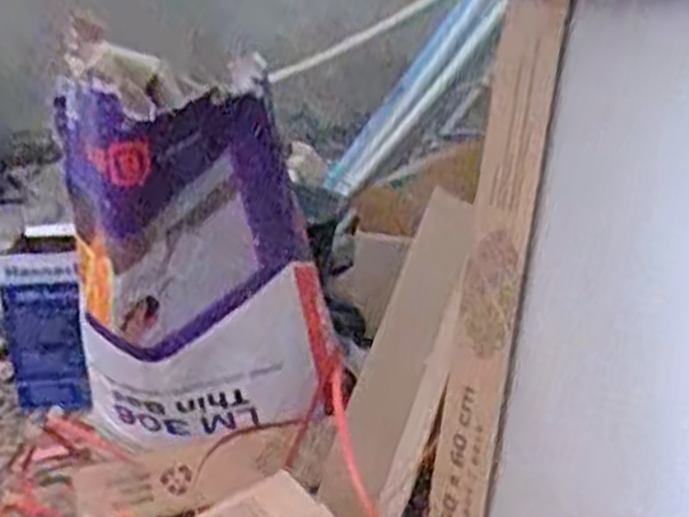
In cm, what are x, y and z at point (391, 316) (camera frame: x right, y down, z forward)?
(7.8, 9.6, 155.9)

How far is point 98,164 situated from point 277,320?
0.812ft

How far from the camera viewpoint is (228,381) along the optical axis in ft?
3.310

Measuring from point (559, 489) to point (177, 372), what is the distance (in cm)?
41.3

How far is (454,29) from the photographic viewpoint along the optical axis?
1385 millimetres

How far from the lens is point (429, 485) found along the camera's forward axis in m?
0.850

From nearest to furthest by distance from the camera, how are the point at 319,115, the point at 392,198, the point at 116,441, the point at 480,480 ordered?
the point at 480,480
the point at 116,441
the point at 392,198
the point at 319,115

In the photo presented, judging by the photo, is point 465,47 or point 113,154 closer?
point 113,154

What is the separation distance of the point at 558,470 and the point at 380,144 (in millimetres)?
1073

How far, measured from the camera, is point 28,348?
1265mm

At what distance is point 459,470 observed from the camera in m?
0.825

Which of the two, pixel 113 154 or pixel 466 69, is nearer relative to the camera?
pixel 113 154

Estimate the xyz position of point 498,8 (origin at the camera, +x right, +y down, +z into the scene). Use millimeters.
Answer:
(184, -298, 1114)

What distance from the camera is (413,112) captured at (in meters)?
1.674

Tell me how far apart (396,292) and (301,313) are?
526mm

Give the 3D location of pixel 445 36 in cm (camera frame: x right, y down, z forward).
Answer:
(15.5, -34.2, 144.1)

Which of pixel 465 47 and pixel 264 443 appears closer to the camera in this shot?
pixel 264 443

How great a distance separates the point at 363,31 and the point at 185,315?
3.774ft

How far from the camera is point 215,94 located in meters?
1.020

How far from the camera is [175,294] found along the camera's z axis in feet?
3.161

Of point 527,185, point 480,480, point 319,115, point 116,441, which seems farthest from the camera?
point 319,115

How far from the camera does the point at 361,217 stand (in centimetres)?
154.9

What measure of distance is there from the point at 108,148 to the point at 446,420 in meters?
0.405
